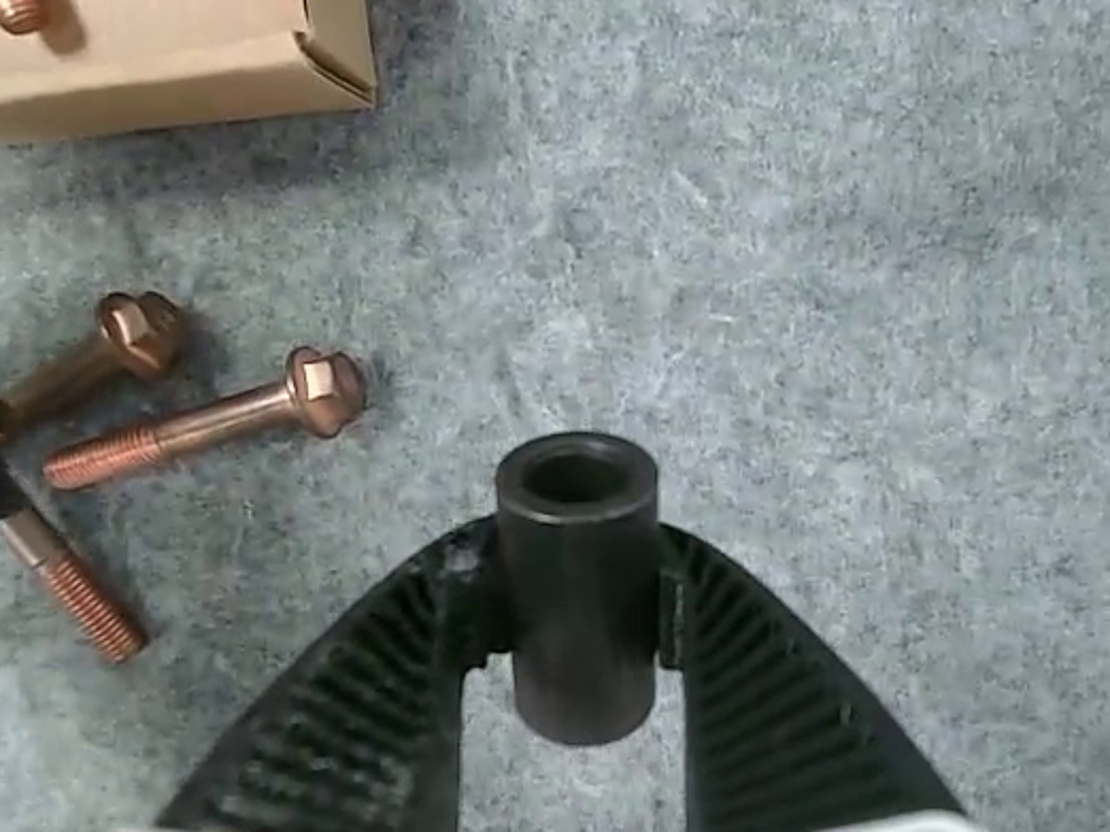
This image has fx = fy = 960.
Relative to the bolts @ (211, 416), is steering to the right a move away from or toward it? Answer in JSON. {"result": "away from"}
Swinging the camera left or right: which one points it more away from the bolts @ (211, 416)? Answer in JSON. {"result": "right"}
